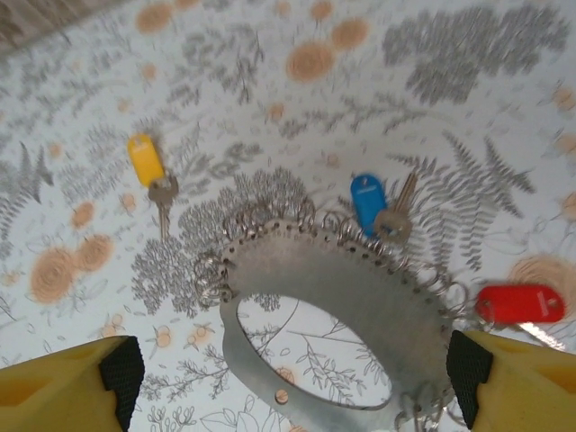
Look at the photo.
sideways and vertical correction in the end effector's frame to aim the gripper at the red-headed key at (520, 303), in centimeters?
13.1 centimeters right / 5.8 centimeters down
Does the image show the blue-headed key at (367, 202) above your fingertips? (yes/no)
yes
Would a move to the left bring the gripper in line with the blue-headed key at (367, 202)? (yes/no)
no
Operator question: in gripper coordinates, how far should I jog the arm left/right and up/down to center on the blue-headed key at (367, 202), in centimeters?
5.4 centimeters right / 2.4 centimeters down
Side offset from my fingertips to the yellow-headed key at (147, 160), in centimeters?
11.9 centimeters left
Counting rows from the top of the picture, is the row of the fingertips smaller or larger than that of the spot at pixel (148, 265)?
larger
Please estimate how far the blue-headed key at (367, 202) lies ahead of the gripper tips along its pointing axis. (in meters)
0.157 meters
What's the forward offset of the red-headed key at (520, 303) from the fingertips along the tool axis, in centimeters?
8.9 centimeters
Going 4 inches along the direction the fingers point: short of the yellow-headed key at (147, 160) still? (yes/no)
yes
